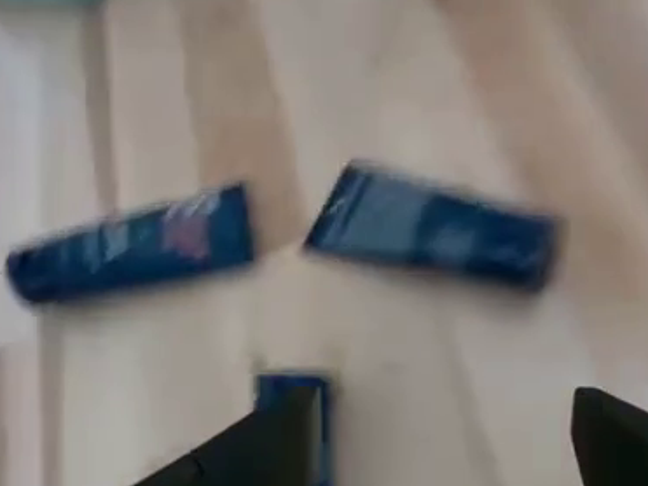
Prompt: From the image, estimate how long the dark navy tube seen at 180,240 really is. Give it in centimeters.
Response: About 10.3 cm, I think.

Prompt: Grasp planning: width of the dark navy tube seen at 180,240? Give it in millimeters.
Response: 31 mm

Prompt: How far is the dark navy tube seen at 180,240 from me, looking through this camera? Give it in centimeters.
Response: About 24.5 cm.

